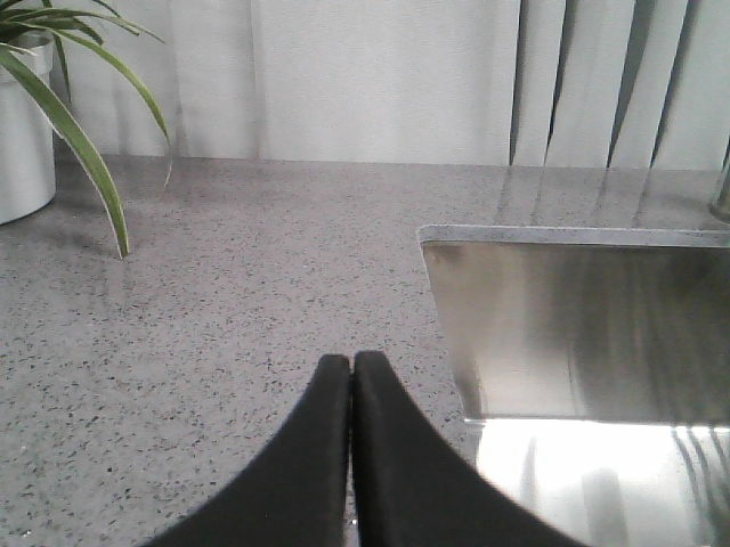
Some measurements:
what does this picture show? it shows a speckled grey countertop with a metal sink set into it, a plant in a white pot, a white wall behind, and a dark pointed gripper at the bottom.
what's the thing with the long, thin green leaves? it's a potted plant.
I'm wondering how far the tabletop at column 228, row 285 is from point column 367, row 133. 11.7 in
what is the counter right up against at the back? the back of the counter is next to a white panelled wall.
